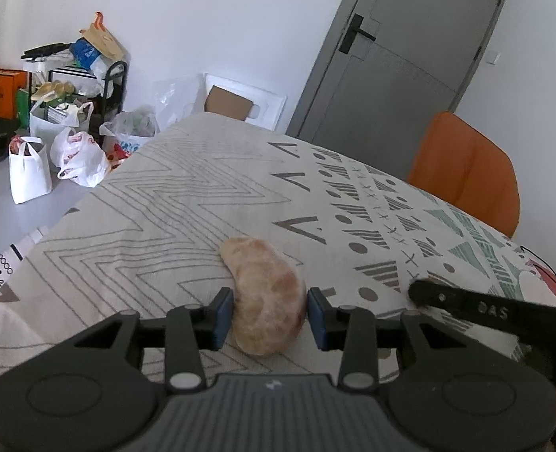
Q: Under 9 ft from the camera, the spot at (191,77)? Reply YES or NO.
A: YES.
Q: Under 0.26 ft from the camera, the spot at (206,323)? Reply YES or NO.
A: NO.
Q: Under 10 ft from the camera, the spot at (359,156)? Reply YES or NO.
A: YES.
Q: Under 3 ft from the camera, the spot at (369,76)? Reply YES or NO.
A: NO.
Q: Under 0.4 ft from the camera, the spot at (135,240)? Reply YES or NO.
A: NO.
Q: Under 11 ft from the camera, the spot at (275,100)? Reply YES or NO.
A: YES.
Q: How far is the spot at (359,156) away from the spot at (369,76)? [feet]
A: As the crow flies, the spot at (359,156) to the spot at (369,76) is 1.6 ft.
